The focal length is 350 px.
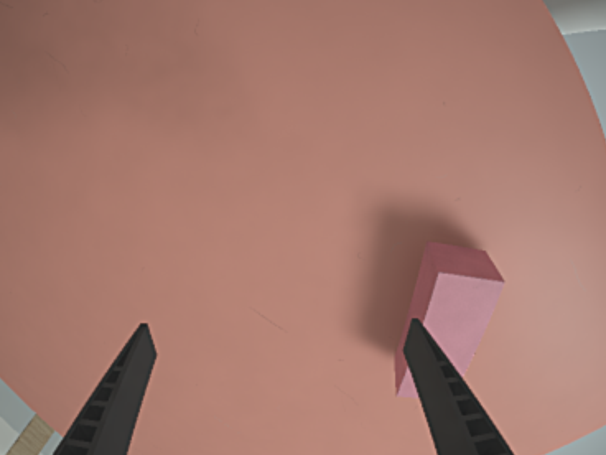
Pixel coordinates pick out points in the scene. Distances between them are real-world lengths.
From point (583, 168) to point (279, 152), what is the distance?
0.208 meters

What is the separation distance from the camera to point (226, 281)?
0.850ft

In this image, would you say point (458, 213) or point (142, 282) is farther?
point (142, 282)

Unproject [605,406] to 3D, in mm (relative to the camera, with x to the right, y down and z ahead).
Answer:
(356, 181, 253)

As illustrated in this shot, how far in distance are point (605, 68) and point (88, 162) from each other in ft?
3.960

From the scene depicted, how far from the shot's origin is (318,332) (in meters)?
0.265

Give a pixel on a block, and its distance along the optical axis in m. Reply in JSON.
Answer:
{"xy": [450, 305], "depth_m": 0.192}

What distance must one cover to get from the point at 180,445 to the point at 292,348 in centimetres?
27.0

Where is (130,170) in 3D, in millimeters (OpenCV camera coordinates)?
(-125, -46, 233)

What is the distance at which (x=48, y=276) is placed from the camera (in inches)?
11.49

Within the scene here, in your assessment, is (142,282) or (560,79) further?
(142,282)

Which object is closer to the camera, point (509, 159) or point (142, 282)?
point (509, 159)

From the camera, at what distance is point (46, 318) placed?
32.2 cm

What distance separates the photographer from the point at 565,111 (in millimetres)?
172

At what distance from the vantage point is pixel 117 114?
0.217 m

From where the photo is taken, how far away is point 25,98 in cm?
21.7

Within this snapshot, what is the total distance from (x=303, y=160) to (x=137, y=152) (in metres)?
0.119

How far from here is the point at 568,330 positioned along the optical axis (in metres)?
0.229
